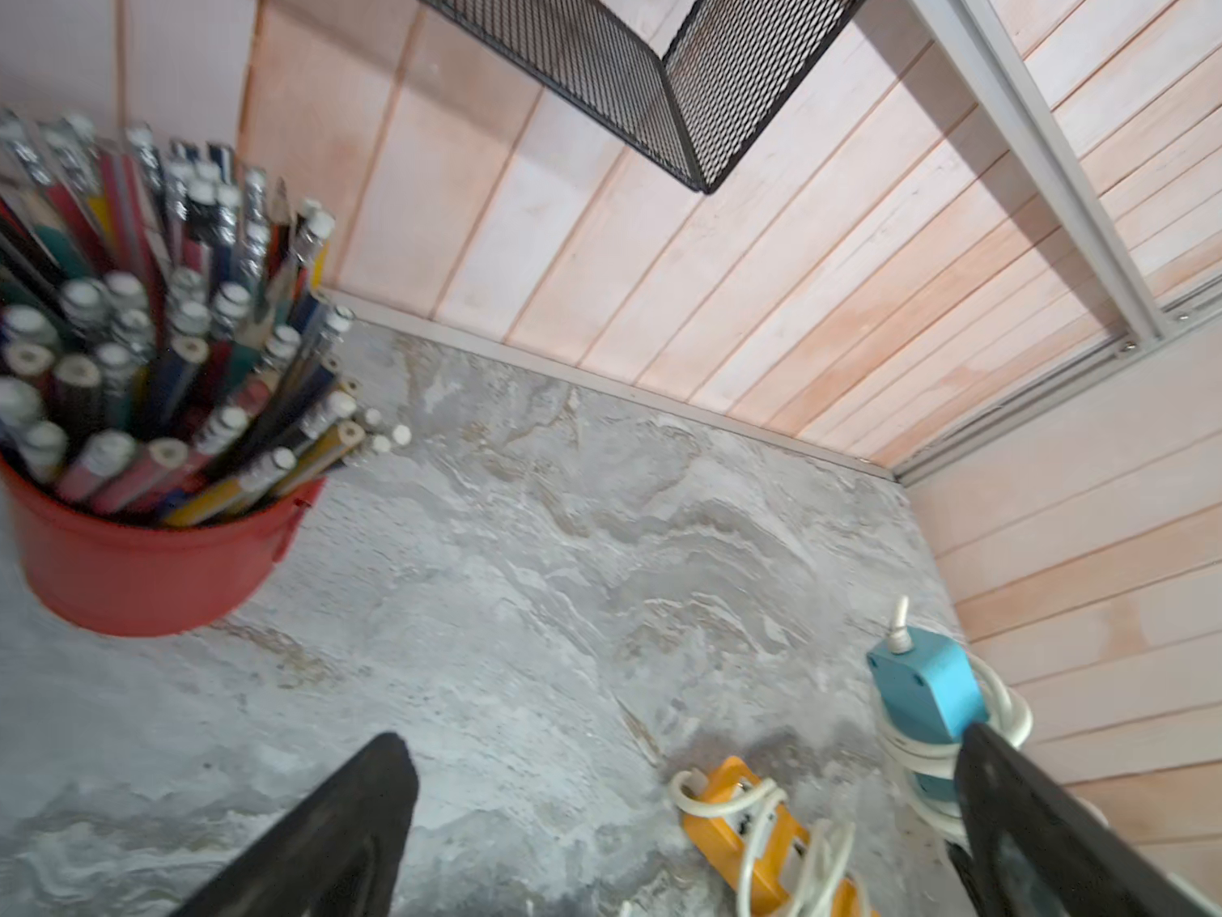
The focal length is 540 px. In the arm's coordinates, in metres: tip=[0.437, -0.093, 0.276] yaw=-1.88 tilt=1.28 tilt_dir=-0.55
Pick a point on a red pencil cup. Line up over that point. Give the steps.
Red pencil cup: pixel (130, 581)
Where the gripper would land: (335, 879)
Gap right in the image ≈ -0.115 m
Gap up in the image ≈ 0.073 m
Image right, in the arm's axes = (cos(yaw), sin(yaw)) = (cos(-1.88), sin(-1.88)) = (-0.304, -0.953)
Image up, in the arm's axes = (-sin(yaw), cos(yaw)) = (0.953, -0.304)
Move = gap right × image right + gap up × image up = -0.115 × (-0.304, -0.953) + 0.073 × (0.953, -0.304) = (0.105, 0.087) m
Goal = tip + move = (0.437, -0.093) + (0.105, 0.087) = (0.542, -0.006) m
Length of the move = √(0.105² + 0.087²) = 0.136 m
Lined up already (within 0.02 m)? 0.136 ≥ 0.02, so no
